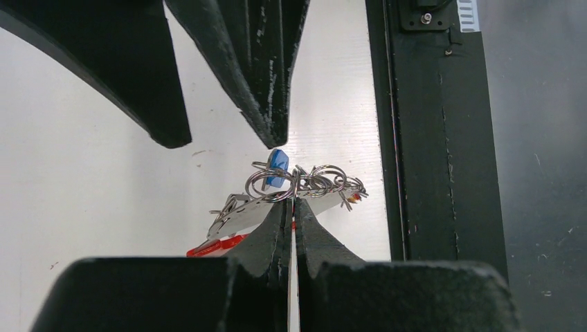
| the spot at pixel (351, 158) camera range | 38.9 centimeters |
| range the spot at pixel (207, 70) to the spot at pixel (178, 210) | 18.4 centimeters |
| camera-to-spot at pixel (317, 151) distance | 38.7 centimeters |
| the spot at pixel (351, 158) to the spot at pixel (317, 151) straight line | 4.5 centimeters |
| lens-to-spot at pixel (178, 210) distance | 37.0 centimeters |
